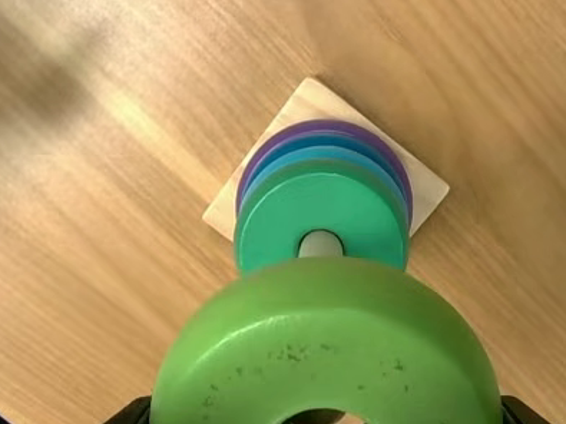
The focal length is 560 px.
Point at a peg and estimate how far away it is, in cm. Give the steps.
Location: (321, 245)
Endpoints: (300, 244), (341, 244)
Size in pixels = 341 − 300 = 41 px
True size ≈ 1.3 cm
Depth = focal length × true size / size in pixels = 560 × 1.3 / 41 = 17.8 cm
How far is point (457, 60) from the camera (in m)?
0.261
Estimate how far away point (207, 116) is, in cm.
26.8
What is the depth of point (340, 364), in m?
0.072
